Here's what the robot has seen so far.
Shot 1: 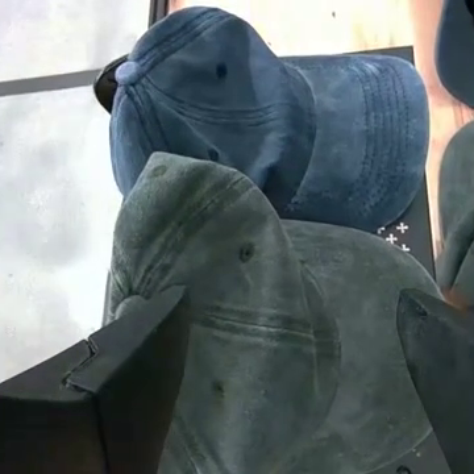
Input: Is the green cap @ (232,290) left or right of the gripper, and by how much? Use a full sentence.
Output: Centering the tool tip on the green cap @ (232,290) calls for a sideways translation of 0.024 m left.
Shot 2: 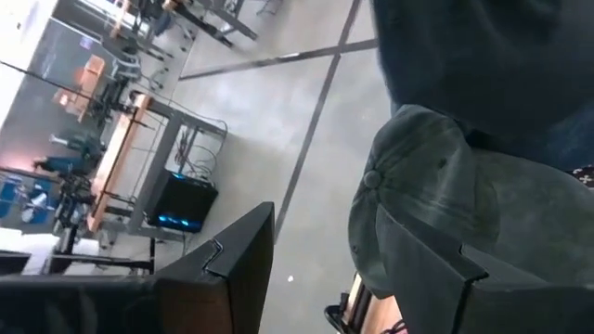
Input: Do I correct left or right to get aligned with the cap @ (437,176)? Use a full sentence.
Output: Relative to the gripper, the cap @ (437,176) is on the right.
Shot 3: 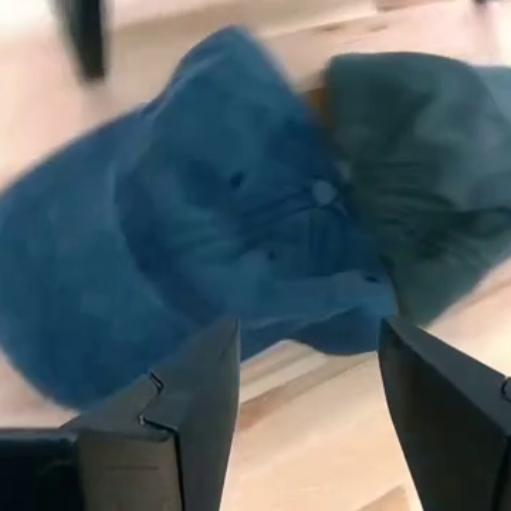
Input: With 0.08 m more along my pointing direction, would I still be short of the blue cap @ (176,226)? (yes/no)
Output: yes
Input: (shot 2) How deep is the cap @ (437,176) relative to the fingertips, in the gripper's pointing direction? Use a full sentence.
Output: Along the tool axis, the cap @ (437,176) sits beyond the tool tip by 0.145 m.
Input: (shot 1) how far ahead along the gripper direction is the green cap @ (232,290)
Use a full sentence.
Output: The forward offset of the green cap @ (232,290) from the gripper's fingertips along the tool axis is 0.084 m.
